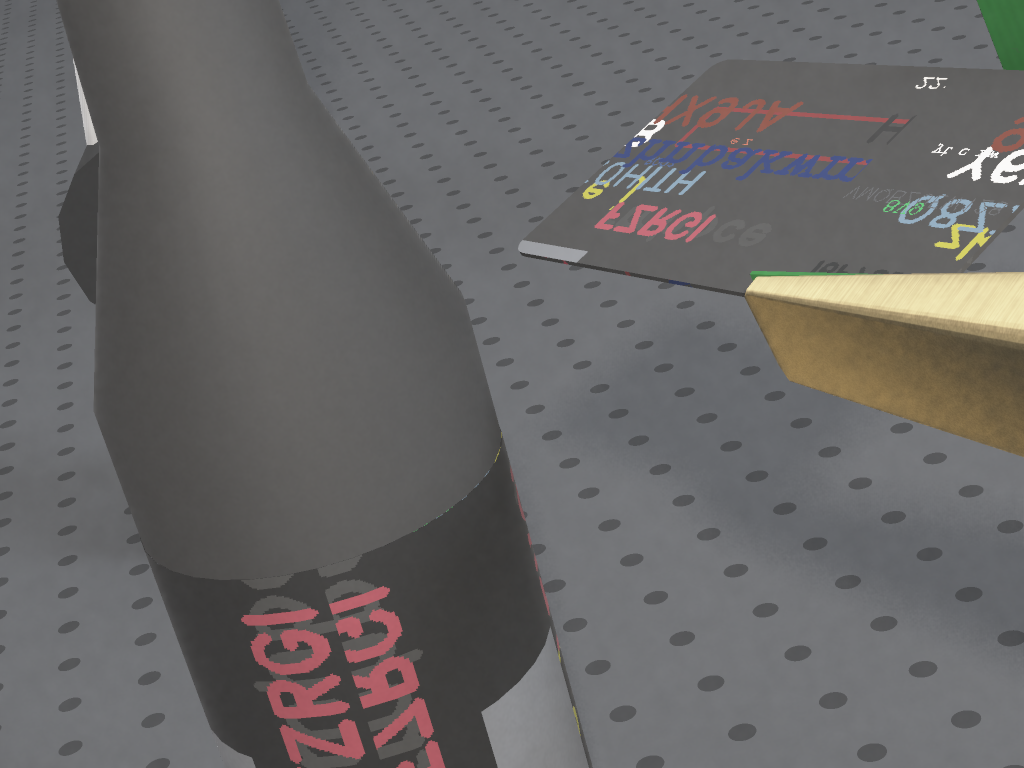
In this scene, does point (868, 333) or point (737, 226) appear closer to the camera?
point (868, 333)

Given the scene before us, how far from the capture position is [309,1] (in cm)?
124.3

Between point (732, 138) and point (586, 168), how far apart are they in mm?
487

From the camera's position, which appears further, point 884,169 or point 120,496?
point 120,496

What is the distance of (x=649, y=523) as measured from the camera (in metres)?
0.50

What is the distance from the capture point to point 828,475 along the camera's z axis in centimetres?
49.9

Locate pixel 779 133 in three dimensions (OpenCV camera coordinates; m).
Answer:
(0.042, -0.039, 0.293)

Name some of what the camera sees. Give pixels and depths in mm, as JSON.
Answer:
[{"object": "card", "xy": [803, 177], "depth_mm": 278}]

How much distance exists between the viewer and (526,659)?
298 millimetres

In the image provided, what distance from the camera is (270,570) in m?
0.27

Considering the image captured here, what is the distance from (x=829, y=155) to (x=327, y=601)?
10.0cm

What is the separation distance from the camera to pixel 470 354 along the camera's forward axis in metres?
0.29

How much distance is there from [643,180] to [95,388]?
93mm

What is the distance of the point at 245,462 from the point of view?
266 mm

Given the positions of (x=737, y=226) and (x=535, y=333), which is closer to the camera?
(x=737, y=226)

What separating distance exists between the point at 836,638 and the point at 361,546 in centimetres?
18.7

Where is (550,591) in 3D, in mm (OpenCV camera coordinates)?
(10, 53, 479)

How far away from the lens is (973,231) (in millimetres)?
246
